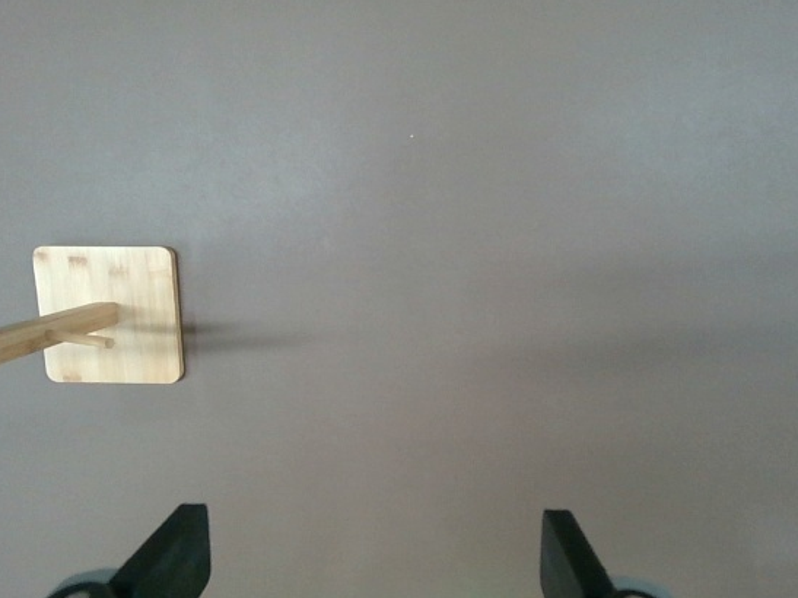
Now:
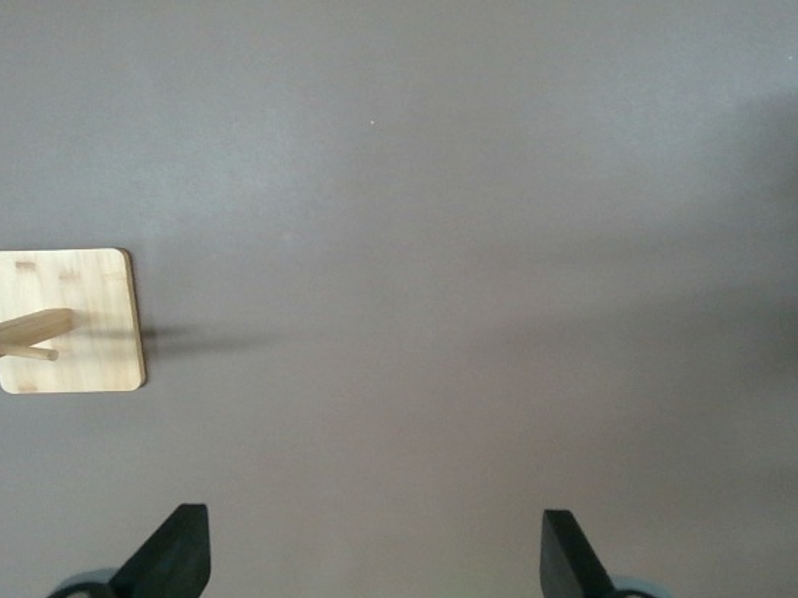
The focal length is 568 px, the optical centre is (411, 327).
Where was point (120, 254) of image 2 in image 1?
[167, 252]
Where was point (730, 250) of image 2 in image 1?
[750, 269]
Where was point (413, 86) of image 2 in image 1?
[452, 104]
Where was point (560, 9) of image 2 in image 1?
[594, 36]
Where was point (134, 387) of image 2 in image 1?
[173, 380]
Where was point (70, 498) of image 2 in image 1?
[105, 485]
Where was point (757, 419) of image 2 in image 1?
[773, 435]
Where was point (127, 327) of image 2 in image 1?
[169, 322]
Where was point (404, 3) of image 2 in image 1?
[447, 26]
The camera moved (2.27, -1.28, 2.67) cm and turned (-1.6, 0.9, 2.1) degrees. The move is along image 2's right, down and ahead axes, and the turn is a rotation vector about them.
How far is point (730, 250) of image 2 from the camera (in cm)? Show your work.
Match in image 1: (750, 269)
Lens distortion: small
Corrected for the turn = (750, 269) rotated by (1.6, -0.9, -2.1) degrees = (737, 241)
Disparity in y = 241 - 250 = -9 px, too small to triangulate
Depth by eye ≈ 61.1 cm
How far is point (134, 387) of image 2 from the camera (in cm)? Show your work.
Match in image 1: (173, 380)
Lens distortion: small
Corrected for the turn = (173, 380) rotated by (1.6, -0.9, -2.1) degrees = (165, 373)
Disparity in x = 165 - 134 = 31 px
Pixels from centre = 165 - 411 = -246 px
Depth = (focal length * move right - pixels from centre * move ahead) / disparity = (568 * 2.27 - (-246) * 2.67) / 31 = (1289.36 - (-656.82)) / 31 = 1946.18 / 31 = 62.8 cm
